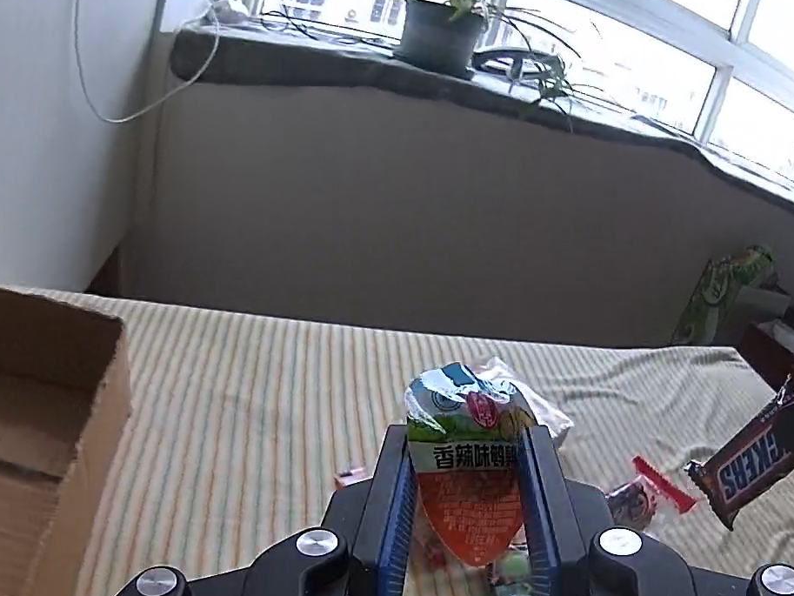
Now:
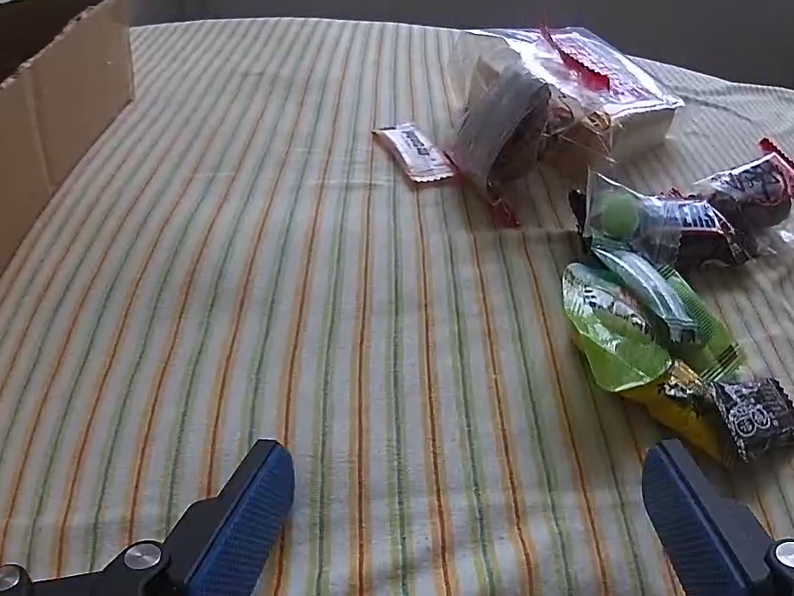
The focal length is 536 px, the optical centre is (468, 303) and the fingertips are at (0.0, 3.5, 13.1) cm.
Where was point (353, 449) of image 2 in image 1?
out of view
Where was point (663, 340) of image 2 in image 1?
out of view
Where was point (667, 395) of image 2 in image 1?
out of view
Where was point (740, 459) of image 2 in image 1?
out of view
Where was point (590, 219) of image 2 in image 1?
[496, 569]
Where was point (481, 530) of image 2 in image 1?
out of view
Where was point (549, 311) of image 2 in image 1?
out of view
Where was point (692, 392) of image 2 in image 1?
out of view
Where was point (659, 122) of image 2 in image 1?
[554, 443]
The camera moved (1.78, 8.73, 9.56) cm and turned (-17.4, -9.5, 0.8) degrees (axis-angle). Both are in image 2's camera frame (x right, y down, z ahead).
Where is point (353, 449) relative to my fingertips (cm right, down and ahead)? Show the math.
In image 1: out of view, so can't triangulate
Depth ≈ 12.6 cm
Right of the camera ≈ -2.8 cm
Down from the camera ≈ 3.6 cm
Offset = (right, down, depth) - fingertips = (-2.8, 3.6, 12.6) - (0.0, 3.5, 13.1) = (-2.8, 0.1, -0.5) cm
If I closed now, would that point be between the fingertips? maybe
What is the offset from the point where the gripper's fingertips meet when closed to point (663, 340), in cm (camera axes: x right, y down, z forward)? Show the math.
In image 1: out of view, so can't triangulate
Depth ≈ 14.9 cm
Right of the camera ≈ 5.7 cm
Down from the camera ≈ 1.1 cm
Offset = (right, down, depth) - fingertips = (5.7, 1.1, 14.9) - (0.0, 3.5, 13.1) = (5.7, -2.4, 1.8) cm
If I closed now, would that point be between the fingertips? no
